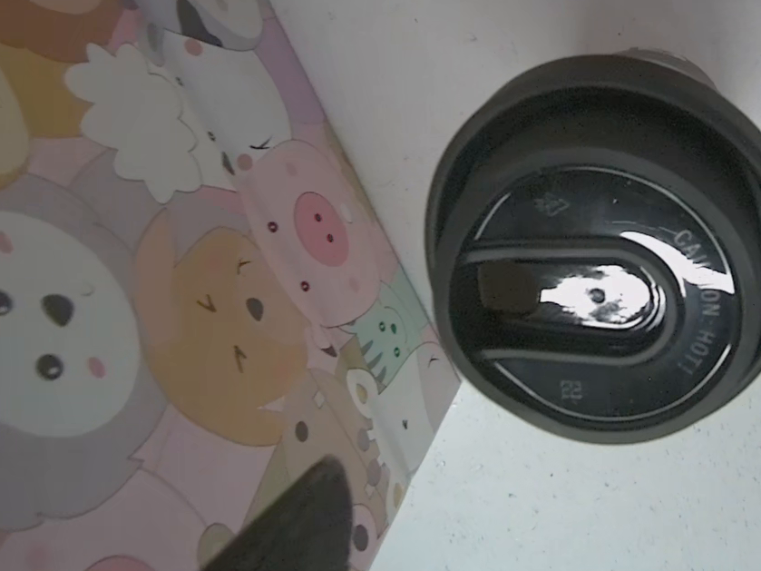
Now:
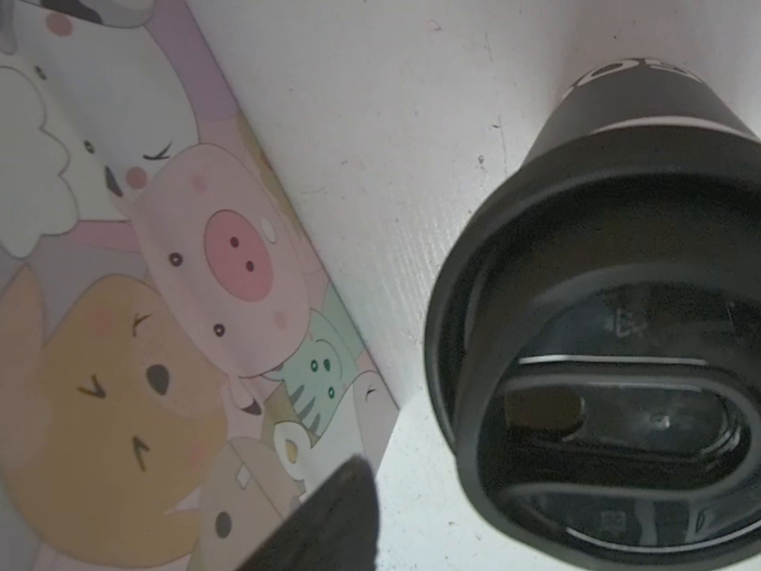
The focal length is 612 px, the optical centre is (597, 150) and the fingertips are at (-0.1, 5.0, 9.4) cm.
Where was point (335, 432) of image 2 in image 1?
[399, 386]
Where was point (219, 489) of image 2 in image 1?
[299, 403]
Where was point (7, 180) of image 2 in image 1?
[154, 150]
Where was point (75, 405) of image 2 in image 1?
[194, 313]
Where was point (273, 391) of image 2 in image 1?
[347, 341]
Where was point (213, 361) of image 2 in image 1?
[299, 308]
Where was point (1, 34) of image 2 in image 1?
[154, 52]
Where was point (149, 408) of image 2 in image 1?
[247, 328]
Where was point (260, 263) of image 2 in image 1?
[338, 237]
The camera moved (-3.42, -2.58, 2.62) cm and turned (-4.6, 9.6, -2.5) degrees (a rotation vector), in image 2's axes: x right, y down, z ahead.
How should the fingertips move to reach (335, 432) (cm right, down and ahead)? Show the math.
In image 1: (399, 386)
Lens distortion: small
With the camera's turn undone = (399, 386) rotated by (4.6, -9.6, 2.5) degrees = (276, 334)
Disparity in y = 334 − 432 = -98 px
Pixels from centre = 334 − 150 = 184 px
Depth = (focal length × move down − pixels from centre × move ahead) / disparity = (612 × (-2.58) − 184 × 2.62) / (-98) = (-1578.96 − 482.08) / (-98) = -2061.04 / (-98) = 21.0 cm
Right of the camera ≈ -9.1 cm
Down from the camera ≈ 9.1 cm
Offset = (right, down, depth) − fingertips = (-9.1, 9.1, 21.0) − (-0.1, 5.0, 9.4) = (-9.0, 4.1, 11.6) cm
Between the fingers? no
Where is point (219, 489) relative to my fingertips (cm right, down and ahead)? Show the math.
In image 1: (299, 403)
Lens distortion: small
With the camera's turn undone = (299, 403) rotated by (4.6, -9.6, 2.5) degrees = (160, 354)
Disparity in y = 354 − 489 = -135 px
Pixels from centre = 354 − 150 = 204 px
Depth = (focal length × move down − pixels from centre × move ahead) / disparity = (612 × (-2.58) − 204 × 2.62) / (-135) = (-1578.96 − 534.48) / (-135) = -2113.44 / (-135) = 15.7 cm
Right of the camera ≈ -9.9 cm
Down from the camera ≈ 8.2 cm
Offset = (right, down, depth) − fingertips = (-9.9, 8.2, 15.7) − (-0.1, 5.0, 9.4) = (-9.8, 3.2, 6.3) cm
Between the fingers? no
